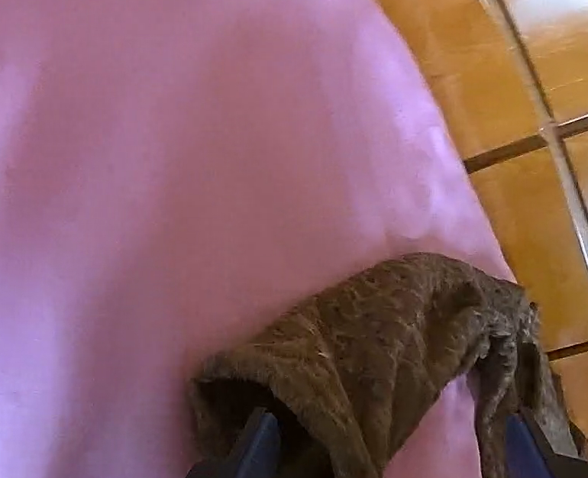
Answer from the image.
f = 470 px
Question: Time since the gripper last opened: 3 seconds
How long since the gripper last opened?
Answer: The gripper last opened 3 seconds ago.

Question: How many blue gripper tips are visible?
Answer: Two blue gripper tips are visible.

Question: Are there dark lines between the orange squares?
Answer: Yes, there are.

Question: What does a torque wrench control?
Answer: How tightly a fastener is turned

Question: Which is nearest the camera out of the pink bedsheet at pixel <50, 134> and the spot at <203, 27>?
Answer: That would be the pink bedsheet at pixel <50, 134>.

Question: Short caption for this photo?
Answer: Fuzzy brown cloth on pink

